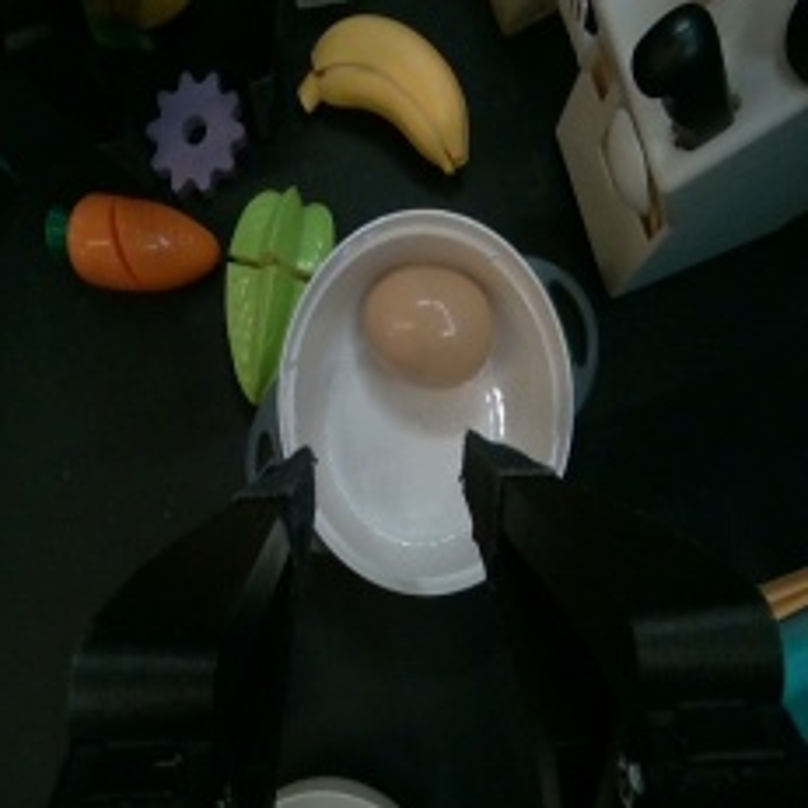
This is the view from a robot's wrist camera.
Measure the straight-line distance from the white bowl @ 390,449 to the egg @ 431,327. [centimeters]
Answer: The distance separating the white bowl @ 390,449 and the egg @ 431,327 is roughly 4.9 cm.
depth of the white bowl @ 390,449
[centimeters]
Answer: From the viewpoint of this photo, the white bowl @ 390,449 is 25.5 cm away.
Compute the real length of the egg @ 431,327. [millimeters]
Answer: The estimate for the length of the egg @ 431,327 is 54 mm.
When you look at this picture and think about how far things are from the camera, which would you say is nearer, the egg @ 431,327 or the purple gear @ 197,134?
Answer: In this photo, of the egg @ 431,327 and the purple gear @ 197,134, the one closer to the camera is the egg.
